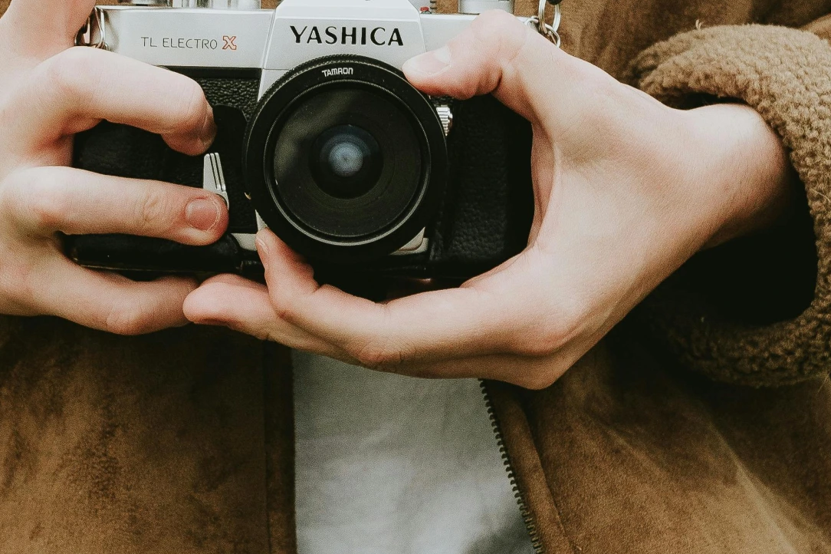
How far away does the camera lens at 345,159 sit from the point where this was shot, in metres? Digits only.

0.636

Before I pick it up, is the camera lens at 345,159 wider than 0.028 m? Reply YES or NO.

YES.

